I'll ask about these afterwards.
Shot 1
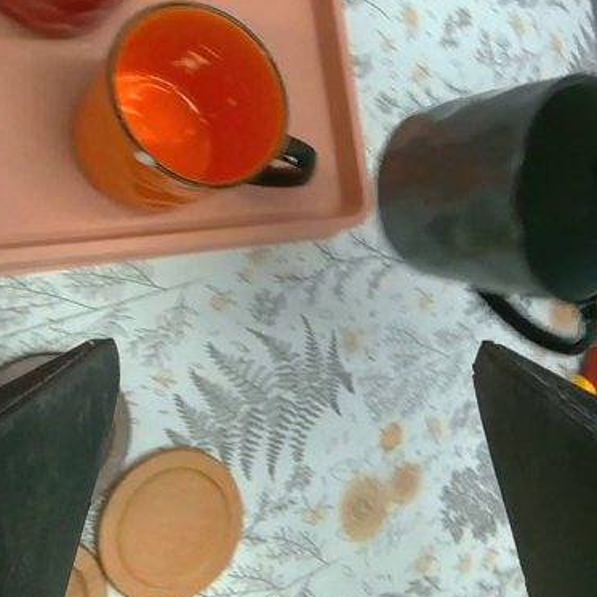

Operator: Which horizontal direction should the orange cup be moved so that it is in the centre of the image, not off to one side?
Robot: right
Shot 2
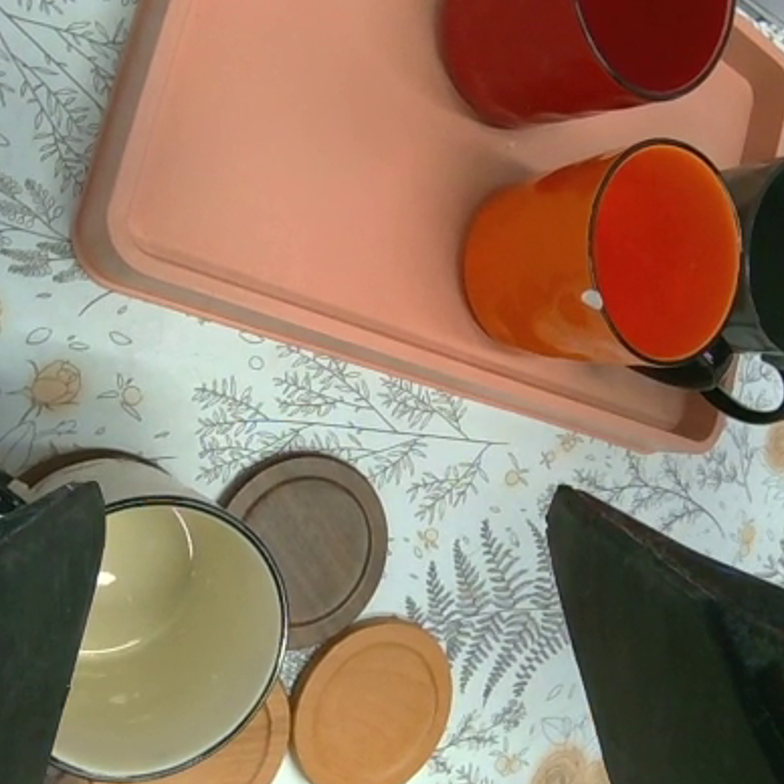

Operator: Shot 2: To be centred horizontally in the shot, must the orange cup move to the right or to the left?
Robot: left
